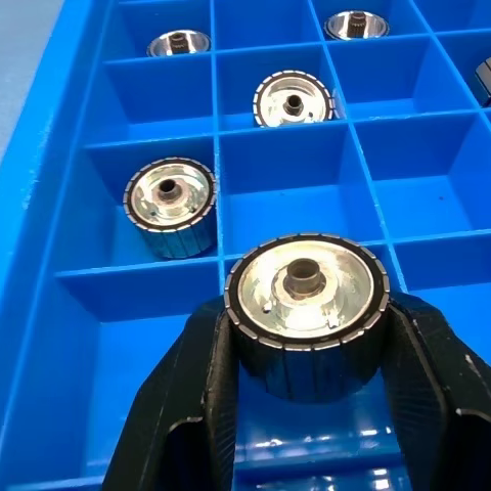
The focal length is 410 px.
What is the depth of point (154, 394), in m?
0.067
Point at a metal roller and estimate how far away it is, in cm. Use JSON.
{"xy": [308, 294], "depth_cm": 9.4}
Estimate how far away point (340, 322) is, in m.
0.087
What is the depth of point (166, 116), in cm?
20.6
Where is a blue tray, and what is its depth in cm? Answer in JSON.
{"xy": [469, 196], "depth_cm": 16.9}
